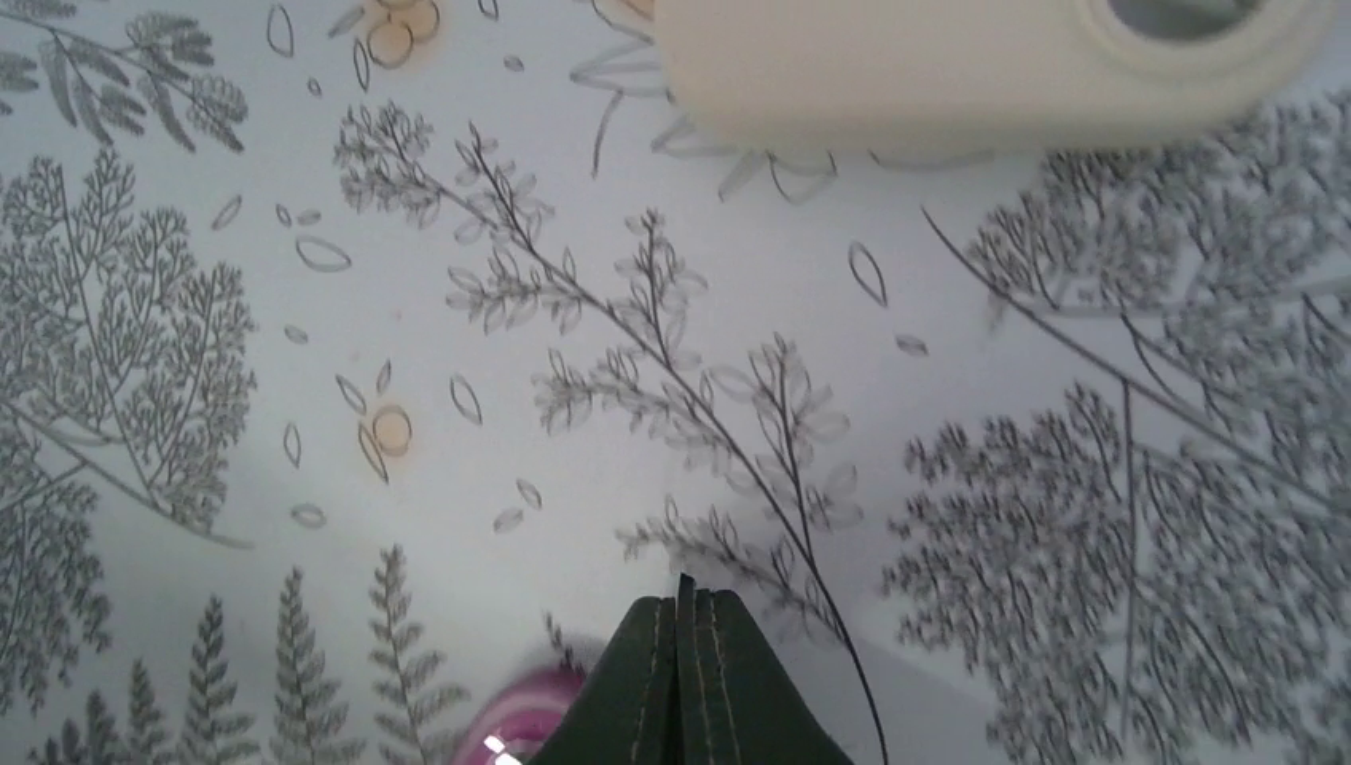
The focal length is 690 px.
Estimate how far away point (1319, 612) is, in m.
0.080
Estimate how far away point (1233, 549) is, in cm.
8.2
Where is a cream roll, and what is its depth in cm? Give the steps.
Pixel: (958, 66)
Edges: (668, 81), (1291, 81)
Size in the image = 1291 - 668 = 623 px
Actual size ≈ 6.9 cm
Distance = focal length * actual size / size in the image = 690 * 6.9 / 623 = 7.6 cm
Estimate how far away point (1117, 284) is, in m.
0.085
